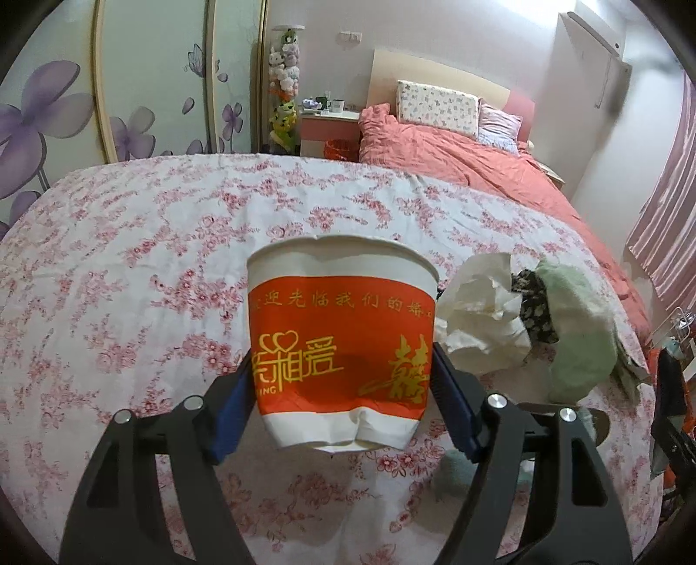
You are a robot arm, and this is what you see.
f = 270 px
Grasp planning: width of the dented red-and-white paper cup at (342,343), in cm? 7 cm
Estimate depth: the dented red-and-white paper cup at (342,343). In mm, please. 96 mm
